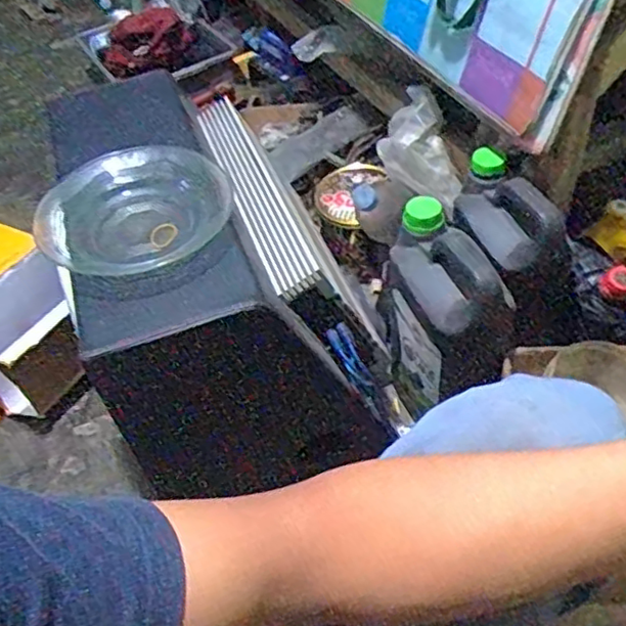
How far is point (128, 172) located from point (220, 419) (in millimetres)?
319

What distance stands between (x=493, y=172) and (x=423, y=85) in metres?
0.225

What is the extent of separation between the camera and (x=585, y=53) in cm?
73.4

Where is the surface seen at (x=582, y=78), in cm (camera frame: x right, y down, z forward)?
(31.3, -27.3, 76.6)

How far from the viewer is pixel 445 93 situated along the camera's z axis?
3.240 ft

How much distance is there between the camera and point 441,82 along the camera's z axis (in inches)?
38.26

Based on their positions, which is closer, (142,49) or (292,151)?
(292,151)

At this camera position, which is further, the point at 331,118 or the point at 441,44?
the point at 331,118

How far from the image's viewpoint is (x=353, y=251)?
118.3cm

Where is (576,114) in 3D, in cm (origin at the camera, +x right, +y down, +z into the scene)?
(32.9, -24.8, 82.3)

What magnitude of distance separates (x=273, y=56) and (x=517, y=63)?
102.7 centimetres

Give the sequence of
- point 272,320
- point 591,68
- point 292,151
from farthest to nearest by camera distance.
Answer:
point 292,151, point 591,68, point 272,320

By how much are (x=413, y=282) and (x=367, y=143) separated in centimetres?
51.2

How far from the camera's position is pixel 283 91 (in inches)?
59.49

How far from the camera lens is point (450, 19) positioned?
0.919m

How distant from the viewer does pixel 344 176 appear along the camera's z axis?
3.830 ft

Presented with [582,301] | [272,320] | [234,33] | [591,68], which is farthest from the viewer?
[234,33]

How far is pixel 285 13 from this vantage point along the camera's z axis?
1.674m

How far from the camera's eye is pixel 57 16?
2.238m

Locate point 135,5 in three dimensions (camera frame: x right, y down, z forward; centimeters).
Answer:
(-46.4, -80.4, 172.5)

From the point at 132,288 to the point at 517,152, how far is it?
0.527 meters

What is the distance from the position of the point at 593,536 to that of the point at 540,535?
0.026 metres
